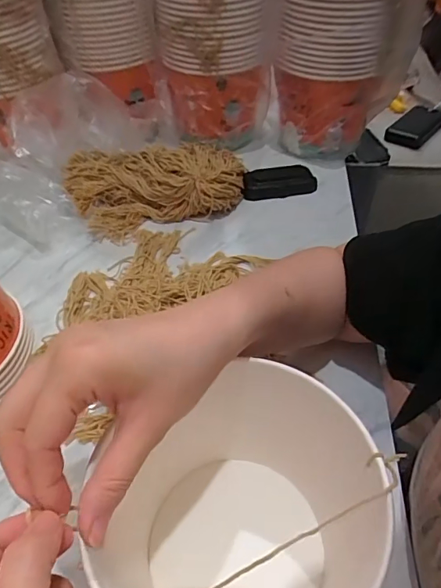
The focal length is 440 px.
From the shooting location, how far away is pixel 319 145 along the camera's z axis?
67.4 cm

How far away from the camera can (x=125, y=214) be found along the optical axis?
60.3 cm

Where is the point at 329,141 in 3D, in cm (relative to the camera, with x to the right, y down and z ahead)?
(16.5, -23.0, 66.8)

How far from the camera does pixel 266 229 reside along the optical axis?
1.943 ft

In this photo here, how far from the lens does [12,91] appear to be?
59.8 cm

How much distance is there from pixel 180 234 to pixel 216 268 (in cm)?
10.0

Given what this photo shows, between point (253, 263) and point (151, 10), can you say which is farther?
point (151, 10)

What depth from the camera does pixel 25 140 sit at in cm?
58.5

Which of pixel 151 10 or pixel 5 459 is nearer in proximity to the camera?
pixel 5 459

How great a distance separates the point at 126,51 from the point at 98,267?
328 millimetres

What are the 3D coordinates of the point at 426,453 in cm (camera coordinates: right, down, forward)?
(15.0, 11.6, 32.2)

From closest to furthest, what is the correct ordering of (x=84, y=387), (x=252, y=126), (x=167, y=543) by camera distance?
1. (x=84, y=387)
2. (x=167, y=543)
3. (x=252, y=126)

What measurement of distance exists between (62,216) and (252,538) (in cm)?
45.5

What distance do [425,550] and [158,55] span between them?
668mm

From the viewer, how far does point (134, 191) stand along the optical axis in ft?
2.017

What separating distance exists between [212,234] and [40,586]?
46.6cm

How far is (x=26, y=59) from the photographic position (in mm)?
586

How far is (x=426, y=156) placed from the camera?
2.757ft

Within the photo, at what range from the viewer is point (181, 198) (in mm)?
594

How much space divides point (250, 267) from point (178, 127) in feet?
0.968

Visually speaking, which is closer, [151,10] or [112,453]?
[112,453]

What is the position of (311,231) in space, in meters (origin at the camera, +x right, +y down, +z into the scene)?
(0.122, -0.083, 0.592)

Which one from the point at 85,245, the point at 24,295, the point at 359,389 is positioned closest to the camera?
the point at 359,389
